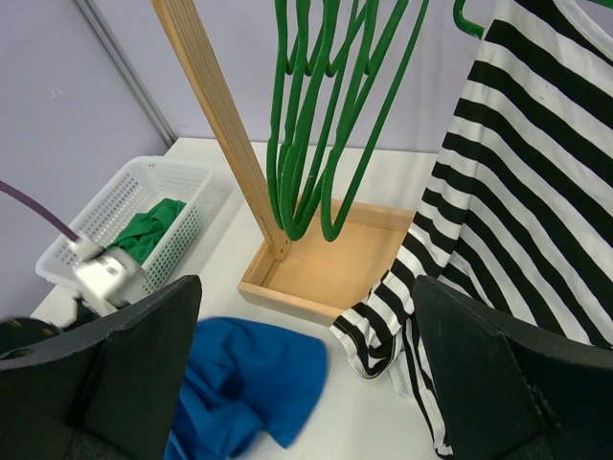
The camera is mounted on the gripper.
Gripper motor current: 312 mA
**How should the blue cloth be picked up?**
Pinch a raised fold and lift gently.

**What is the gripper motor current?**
The gripper motor current is 312 mA.

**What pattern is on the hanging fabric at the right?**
Black and white stripes.

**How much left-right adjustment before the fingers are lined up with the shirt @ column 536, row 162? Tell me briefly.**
Probably 9 inches right.

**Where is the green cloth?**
The green cloth is in the white basket.

